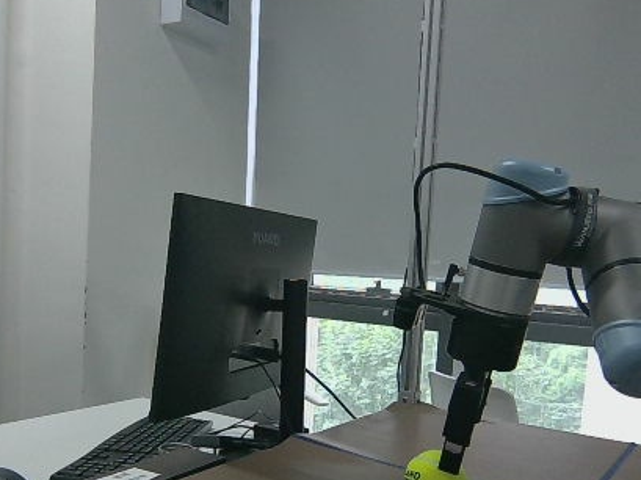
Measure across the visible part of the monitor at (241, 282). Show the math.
True size ~ 31.2 cm
Opposite edges: (228, 402), (250, 207)
Size in the image = sqrt((250 - 228)**2 + (402 - 207)**2) = 196 px
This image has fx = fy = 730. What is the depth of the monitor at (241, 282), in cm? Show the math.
Depth = focal length * true size / size in the image = 730 * 31.2 / 196 = 116.2 cm
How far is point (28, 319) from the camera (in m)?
2.451
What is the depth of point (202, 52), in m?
2.713
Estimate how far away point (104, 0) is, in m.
2.301
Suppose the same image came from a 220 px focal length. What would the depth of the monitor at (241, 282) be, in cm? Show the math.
Depth = focal length * true size / size in the image = 220 * 31.2 / 196 = 35.0 cm
